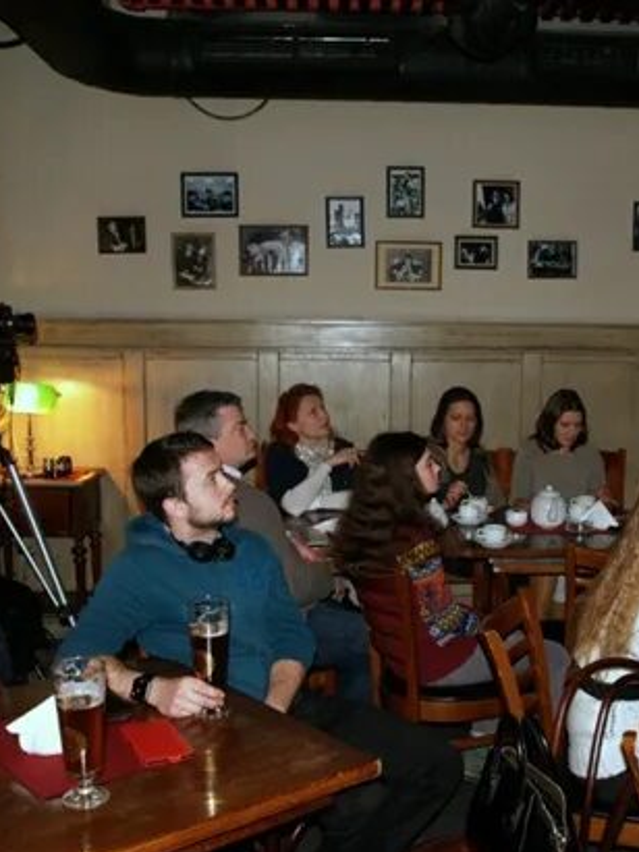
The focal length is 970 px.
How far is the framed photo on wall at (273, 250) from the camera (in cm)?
533.2
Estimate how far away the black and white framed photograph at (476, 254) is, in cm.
539.1
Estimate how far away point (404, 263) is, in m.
5.375
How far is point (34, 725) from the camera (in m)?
1.647
